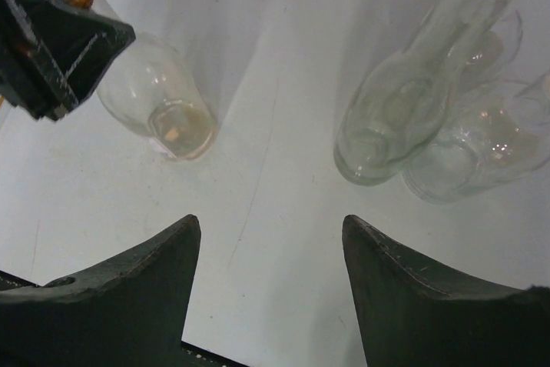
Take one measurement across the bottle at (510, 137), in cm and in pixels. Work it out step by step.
True size ≈ 8.0 cm
Endpoints: (488, 85), (527, 174)
Apparent size = √((527 - 488)² + (174 - 85)²) = 97 px
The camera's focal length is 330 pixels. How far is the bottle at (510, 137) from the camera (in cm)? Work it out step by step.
Depth = focal length · true size / apparent size = 330 · 8.0 / 97 = 27.2 cm
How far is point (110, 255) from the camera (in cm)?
41.2
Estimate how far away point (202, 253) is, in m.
0.41
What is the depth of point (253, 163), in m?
0.43
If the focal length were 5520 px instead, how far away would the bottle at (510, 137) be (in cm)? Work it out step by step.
Depth = focal length · true size / apparent size = 5520 · 8.0 / 97 = 455.3 cm
